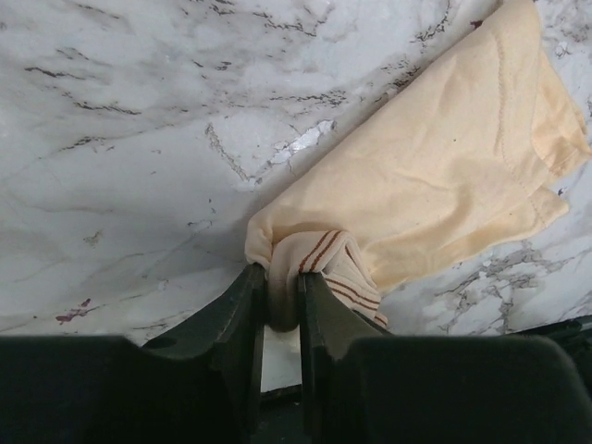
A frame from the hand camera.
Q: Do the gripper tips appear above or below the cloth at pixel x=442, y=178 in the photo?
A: Below
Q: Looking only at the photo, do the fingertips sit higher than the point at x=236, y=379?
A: Yes
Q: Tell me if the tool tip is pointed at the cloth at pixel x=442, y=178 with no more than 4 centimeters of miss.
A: No
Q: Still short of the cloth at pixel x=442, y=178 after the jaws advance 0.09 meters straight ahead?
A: No
